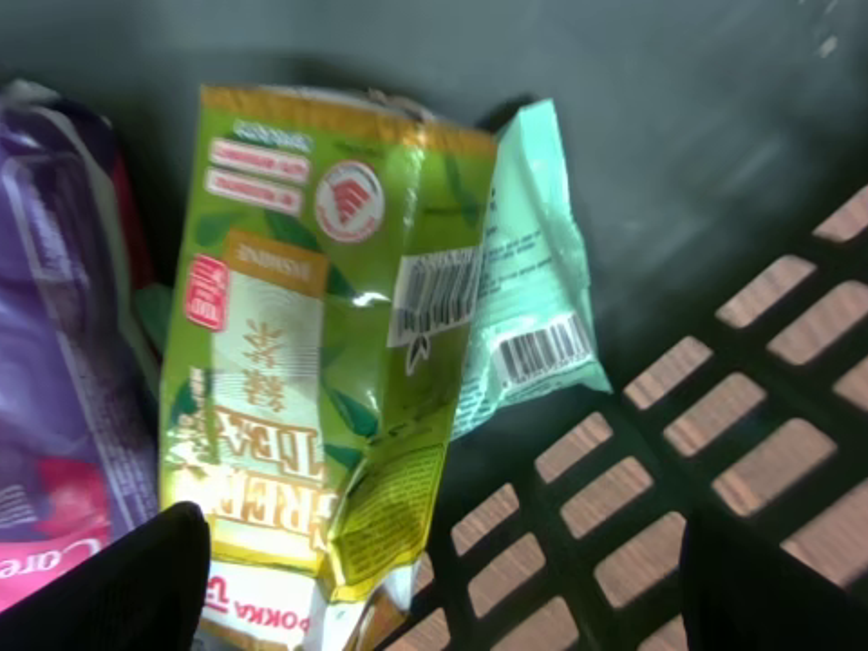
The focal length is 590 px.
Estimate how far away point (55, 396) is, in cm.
13.1
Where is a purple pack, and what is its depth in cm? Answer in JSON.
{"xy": [4, 358], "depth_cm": 12.5}
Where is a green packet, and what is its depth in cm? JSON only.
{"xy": [326, 301], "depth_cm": 11.9}
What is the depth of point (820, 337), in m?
0.148
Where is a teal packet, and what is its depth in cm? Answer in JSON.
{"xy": [530, 344], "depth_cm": 16.8}
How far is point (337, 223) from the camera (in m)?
0.115
